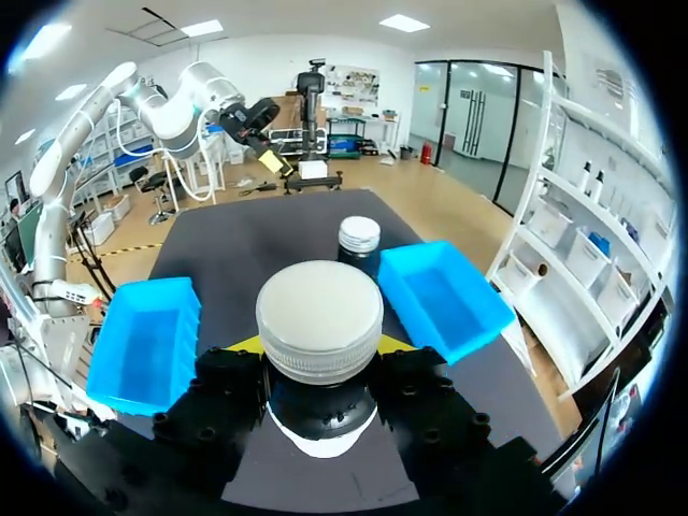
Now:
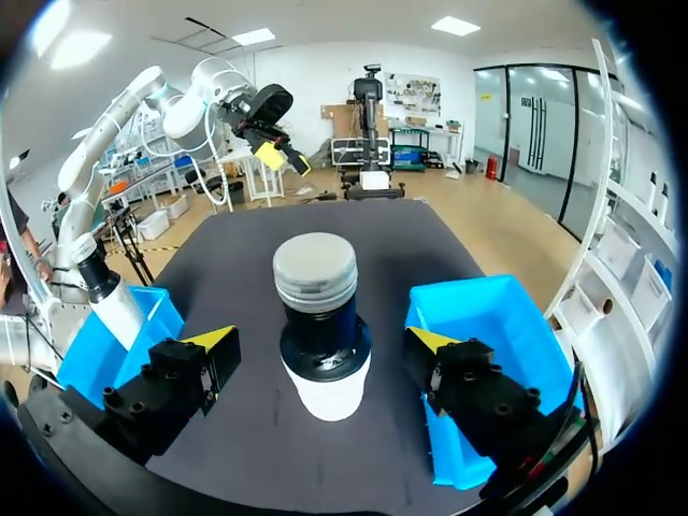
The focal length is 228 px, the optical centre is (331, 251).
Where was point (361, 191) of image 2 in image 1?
[301, 181]
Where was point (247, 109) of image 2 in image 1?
[243, 117]
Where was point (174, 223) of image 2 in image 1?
[119, 225]
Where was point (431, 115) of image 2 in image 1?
[368, 105]
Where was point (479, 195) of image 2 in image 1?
[414, 179]
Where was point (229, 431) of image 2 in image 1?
hidden
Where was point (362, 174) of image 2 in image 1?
[301, 164]
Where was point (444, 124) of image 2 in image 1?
[380, 113]
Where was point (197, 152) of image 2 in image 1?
[179, 153]
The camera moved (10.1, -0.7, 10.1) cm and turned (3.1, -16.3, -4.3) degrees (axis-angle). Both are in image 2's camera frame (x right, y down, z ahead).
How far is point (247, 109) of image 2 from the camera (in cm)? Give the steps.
Same point in image 1: (243, 117)
Lens distortion: too large to triangulate
Depth by eye: about 31.2 cm
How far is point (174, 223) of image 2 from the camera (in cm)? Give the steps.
Same point in image 1: (119, 225)
Lens distortion: too large to triangulate
Depth by eye: about 249.8 cm
